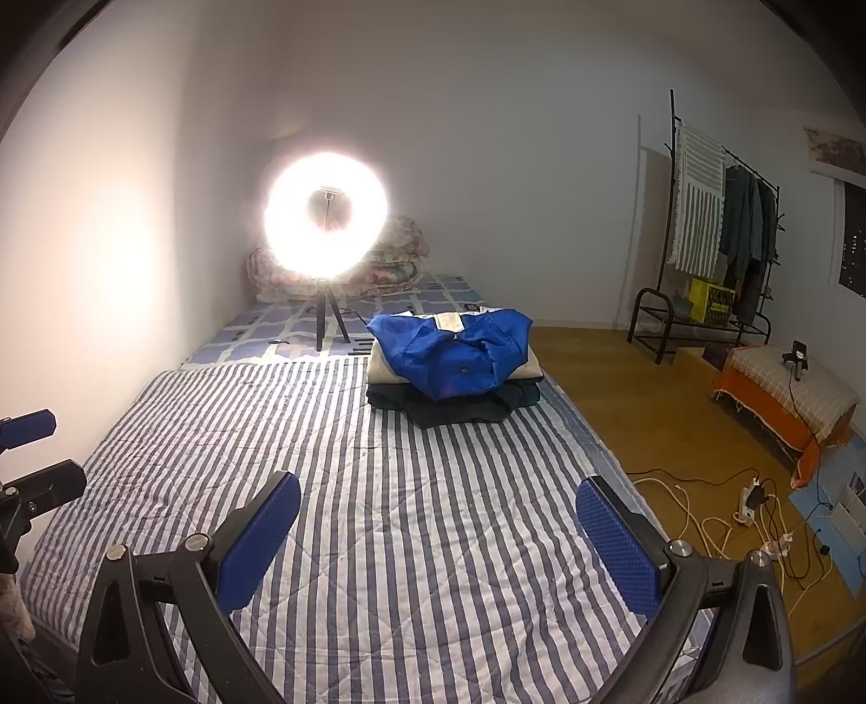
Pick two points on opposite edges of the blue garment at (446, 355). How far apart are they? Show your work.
Real size ≈ 24.4 cm
Endpoints: (385, 358), (527, 352)
Apparent size = √((527 − 385)² + (358 − 352)²) = 142 px
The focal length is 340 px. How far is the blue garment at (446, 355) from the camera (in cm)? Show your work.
Depth = focal length × real size ÷ apparent size = 340 × 24.4 ÷ 142 = 58.4 cm
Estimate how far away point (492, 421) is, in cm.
55.0
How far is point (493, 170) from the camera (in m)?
1.587
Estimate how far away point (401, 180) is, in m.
1.566
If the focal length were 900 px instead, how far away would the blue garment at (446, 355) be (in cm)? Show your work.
Depth = focal length × real size ÷ apparent size = 900 × 24.4 ÷ 142 = 154.6 cm
